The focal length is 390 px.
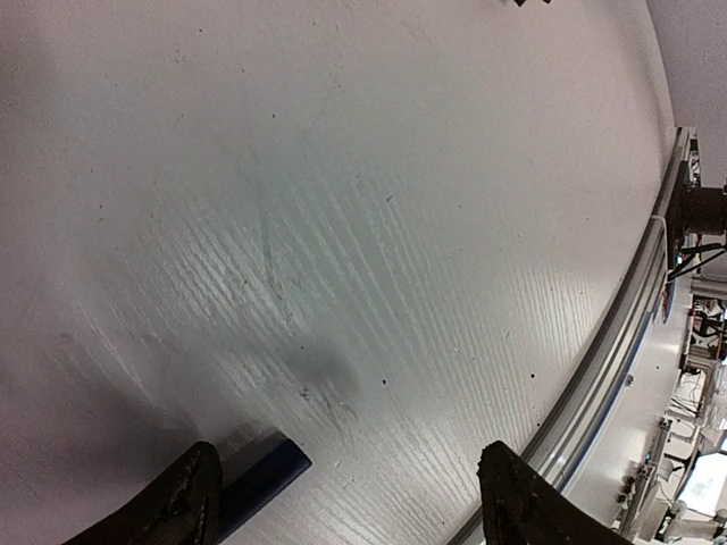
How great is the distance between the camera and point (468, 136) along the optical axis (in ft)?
0.462

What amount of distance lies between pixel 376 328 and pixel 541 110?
142mm

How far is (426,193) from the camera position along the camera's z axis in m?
0.131

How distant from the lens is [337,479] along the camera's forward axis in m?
0.123

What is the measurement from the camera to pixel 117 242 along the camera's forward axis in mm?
79

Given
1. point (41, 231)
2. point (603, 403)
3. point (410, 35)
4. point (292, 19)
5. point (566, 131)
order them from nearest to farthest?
point (41, 231), point (292, 19), point (410, 35), point (566, 131), point (603, 403)

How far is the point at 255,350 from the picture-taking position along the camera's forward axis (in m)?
0.101

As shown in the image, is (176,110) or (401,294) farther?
(401,294)

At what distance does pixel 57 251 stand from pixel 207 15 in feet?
0.229

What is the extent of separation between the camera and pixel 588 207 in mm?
215

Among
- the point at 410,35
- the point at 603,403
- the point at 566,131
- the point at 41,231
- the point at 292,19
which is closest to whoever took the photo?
the point at 41,231

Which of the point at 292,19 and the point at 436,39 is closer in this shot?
the point at 292,19

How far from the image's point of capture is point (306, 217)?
106 millimetres

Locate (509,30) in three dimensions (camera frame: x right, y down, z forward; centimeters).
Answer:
(7.5, -11.4, 15.3)

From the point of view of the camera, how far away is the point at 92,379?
0.253ft

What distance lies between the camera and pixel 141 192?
81mm

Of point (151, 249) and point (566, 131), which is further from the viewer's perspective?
point (566, 131)

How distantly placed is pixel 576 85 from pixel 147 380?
0.867 ft

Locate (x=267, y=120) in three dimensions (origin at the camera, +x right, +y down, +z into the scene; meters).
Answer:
(-0.023, -0.038, 0.096)

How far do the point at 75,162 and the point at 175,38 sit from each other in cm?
4.0

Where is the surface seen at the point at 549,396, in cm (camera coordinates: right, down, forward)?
(12.2, 8.2, 21.1)

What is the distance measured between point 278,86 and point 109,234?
0.191ft

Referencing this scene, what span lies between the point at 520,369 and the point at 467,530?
9.9 cm
